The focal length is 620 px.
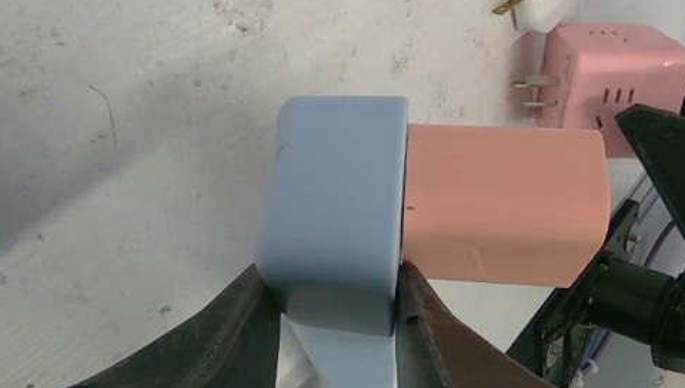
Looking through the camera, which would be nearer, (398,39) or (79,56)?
(79,56)

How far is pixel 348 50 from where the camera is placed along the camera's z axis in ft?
0.796

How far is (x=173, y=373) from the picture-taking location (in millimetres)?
82

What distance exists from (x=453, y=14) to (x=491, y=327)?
0.218 metres

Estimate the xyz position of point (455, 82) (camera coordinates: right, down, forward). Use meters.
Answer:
(0.056, -0.055, 0.306)

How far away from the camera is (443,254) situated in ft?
0.453

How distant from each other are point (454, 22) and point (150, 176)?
0.554 feet

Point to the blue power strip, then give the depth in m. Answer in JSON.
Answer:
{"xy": [334, 198], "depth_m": 0.119}

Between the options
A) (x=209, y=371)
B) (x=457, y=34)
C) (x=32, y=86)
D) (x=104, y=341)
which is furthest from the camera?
(x=457, y=34)

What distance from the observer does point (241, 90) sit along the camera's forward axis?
8.25 inches

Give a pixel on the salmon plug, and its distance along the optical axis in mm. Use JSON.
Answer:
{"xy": [505, 204], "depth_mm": 127}

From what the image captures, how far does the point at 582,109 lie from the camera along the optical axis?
0.342 metres

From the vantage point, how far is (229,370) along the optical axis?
3.33 inches

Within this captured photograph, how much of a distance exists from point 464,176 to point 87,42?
0.353 ft

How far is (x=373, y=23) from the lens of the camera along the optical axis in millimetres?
250

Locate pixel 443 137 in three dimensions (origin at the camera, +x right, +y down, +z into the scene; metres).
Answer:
(0.022, -0.012, 0.134)

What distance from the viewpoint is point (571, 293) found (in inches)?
19.59

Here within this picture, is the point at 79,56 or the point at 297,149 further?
the point at 79,56

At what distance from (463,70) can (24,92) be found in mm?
208
